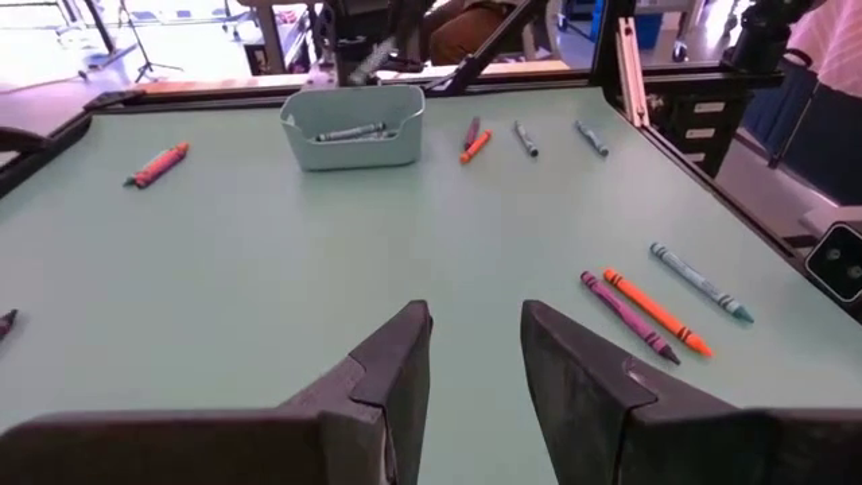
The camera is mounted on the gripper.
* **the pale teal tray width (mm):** 144
